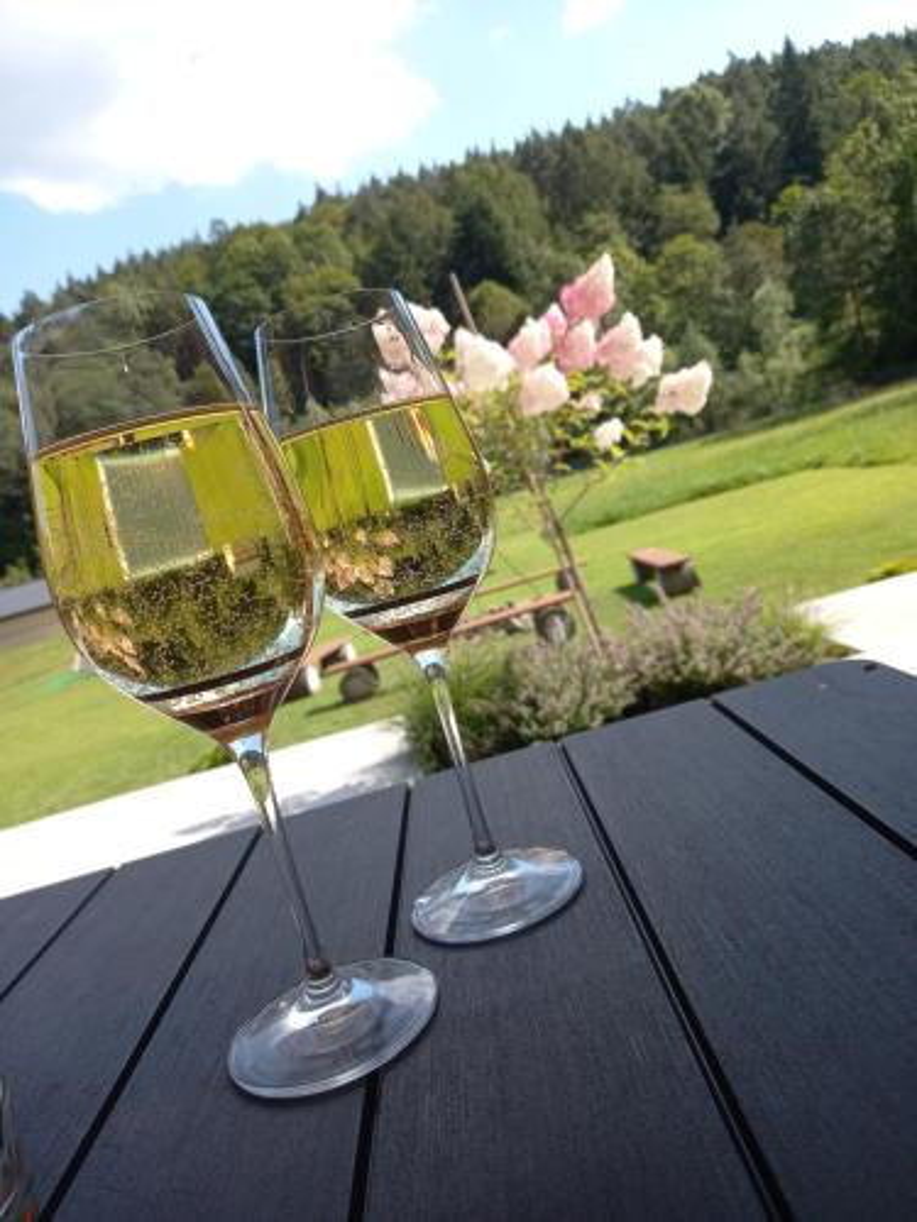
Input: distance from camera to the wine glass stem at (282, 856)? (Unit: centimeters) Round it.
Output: 51 cm
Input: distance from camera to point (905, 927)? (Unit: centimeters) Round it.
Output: 47 cm
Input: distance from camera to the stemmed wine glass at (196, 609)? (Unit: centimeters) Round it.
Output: 48 cm
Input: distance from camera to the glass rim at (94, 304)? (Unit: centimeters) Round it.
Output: 51 cm
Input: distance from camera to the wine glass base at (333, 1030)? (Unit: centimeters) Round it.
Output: 51 cm
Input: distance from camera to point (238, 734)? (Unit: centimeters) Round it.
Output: 50 cm
